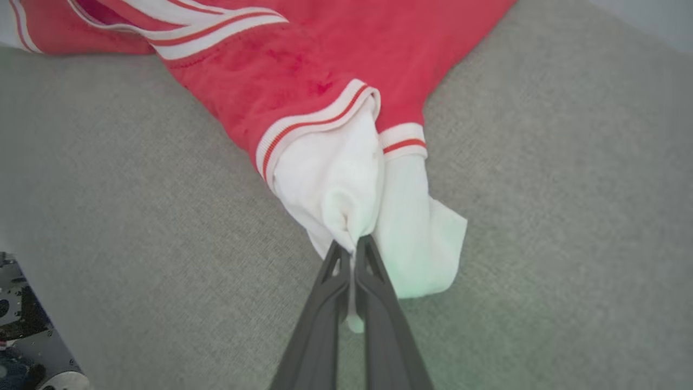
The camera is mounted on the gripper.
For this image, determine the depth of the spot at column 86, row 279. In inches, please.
6
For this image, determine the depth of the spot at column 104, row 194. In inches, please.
7
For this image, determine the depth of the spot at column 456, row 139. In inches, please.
6
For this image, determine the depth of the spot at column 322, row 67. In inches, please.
6
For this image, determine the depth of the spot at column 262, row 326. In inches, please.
6
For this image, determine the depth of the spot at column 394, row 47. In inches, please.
7
